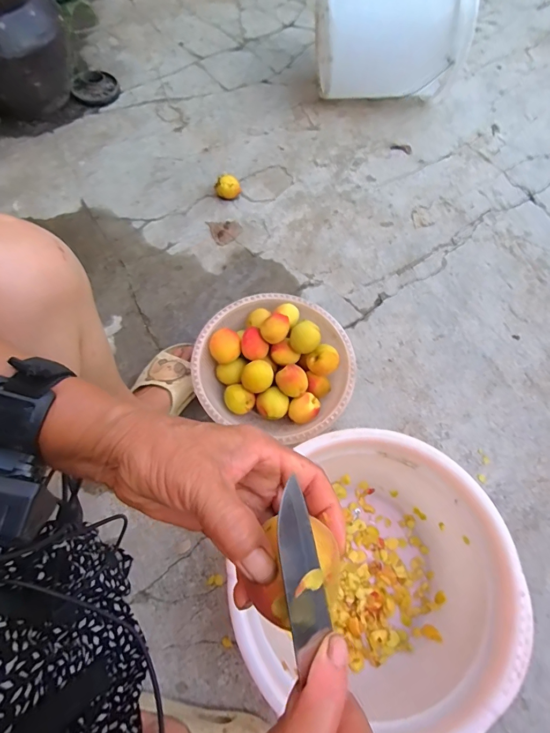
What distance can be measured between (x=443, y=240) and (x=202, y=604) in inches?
34.35

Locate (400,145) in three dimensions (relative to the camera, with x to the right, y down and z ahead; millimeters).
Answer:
(324, -573, 1009)

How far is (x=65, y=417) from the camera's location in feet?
0.726

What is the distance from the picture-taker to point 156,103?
3.377 ft

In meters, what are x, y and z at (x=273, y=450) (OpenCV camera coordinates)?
(-0.001, 0.053, 0.243)

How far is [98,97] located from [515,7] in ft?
4.477

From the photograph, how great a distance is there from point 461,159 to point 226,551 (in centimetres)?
113.3

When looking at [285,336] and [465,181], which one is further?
[465,181]

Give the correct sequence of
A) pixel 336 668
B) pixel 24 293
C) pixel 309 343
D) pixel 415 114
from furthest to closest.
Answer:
pixel 415 114, pixel 309 343, pixel 24 293, pixel 336 668

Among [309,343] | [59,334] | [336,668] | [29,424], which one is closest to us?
[336,668]

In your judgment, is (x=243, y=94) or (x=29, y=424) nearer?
(x=29, y=424)

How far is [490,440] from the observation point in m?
0.711

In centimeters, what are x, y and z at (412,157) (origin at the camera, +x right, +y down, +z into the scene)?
(35.2, -53.7, 99.9)

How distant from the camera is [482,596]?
54.8 centimetres

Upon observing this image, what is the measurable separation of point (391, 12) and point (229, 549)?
1.126 m

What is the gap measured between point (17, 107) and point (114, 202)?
35.8 centimetres

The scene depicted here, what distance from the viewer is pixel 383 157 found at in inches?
39.14

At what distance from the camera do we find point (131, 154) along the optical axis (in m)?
0.959

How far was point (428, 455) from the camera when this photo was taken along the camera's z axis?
0.557 meters

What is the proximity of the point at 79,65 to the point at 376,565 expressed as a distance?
1.387 meters

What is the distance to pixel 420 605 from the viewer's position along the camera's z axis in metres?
0.598

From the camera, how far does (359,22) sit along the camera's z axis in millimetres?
868

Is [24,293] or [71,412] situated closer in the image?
[71,412]
